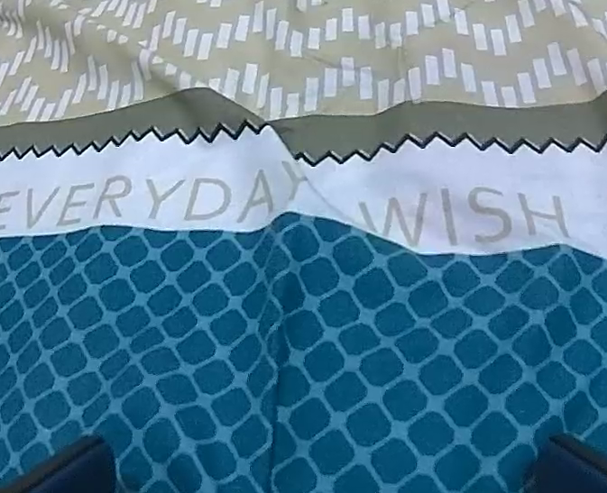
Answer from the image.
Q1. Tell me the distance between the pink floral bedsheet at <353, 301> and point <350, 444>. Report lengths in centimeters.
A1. not in this picture

